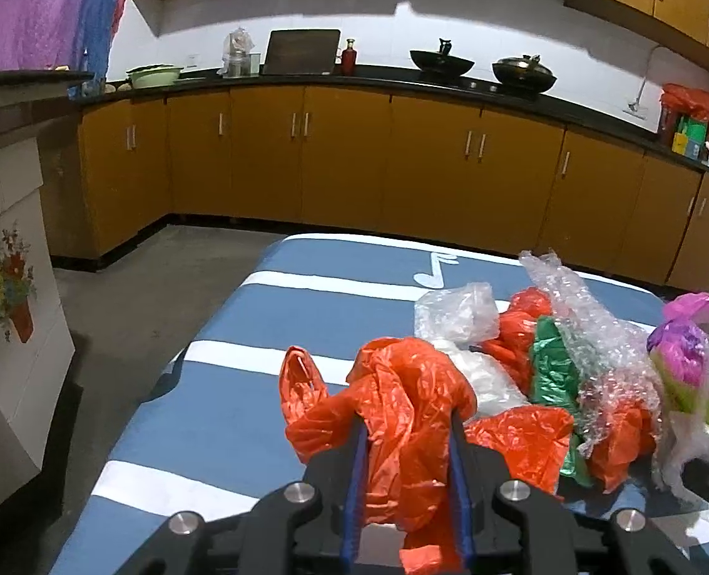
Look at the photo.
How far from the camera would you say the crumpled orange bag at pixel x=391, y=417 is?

11 cm.

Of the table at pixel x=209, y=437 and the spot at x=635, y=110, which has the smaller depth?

The table at pixel x=209, y=437, it seems.

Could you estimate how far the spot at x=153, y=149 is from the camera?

I'd say 163 cm.

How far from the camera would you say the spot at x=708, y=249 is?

It's 139 cm away.

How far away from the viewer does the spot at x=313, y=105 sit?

About 155 cm.

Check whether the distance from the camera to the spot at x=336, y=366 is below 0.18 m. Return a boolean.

false

